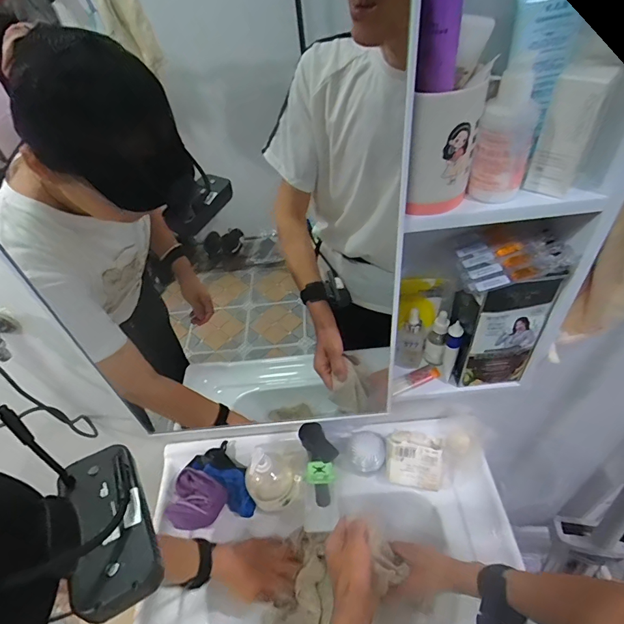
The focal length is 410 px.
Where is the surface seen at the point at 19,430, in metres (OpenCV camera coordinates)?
(-0.178, 0.072, 0.248)

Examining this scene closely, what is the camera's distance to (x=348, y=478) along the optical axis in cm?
74.1

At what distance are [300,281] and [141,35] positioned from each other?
4.837 feet

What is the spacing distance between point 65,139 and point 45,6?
1.756m

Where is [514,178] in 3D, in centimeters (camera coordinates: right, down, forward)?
(17.2, -11.3, 34.7)

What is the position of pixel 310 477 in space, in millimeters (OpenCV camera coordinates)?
(-3, 276, 681)

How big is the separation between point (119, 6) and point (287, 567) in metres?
1.955

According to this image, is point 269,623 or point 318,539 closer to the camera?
point 269,623

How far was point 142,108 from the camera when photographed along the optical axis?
48.3 centimetres

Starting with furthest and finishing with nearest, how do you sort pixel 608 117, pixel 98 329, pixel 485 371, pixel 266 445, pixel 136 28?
pixel 136 28
pixel 266 445
pixel 98 329
pixel 485 371
pixel 608 117

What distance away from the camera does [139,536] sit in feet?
0.828

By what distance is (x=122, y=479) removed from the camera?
267 millimetres

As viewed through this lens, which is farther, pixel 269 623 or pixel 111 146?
pixel 269 623

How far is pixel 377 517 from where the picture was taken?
759 millimetres

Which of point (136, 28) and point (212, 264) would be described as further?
point (212, 264)

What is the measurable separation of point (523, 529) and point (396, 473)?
0.818 meters

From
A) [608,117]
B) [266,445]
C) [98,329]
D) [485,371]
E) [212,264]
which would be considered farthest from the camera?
[212,264]

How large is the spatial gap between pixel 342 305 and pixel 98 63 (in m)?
0.511

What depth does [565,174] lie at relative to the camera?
35.5cm

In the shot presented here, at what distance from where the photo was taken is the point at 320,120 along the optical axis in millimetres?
688

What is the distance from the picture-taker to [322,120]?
2.257 feet

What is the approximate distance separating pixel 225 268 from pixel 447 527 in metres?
1.965

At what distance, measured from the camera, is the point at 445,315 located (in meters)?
0.540
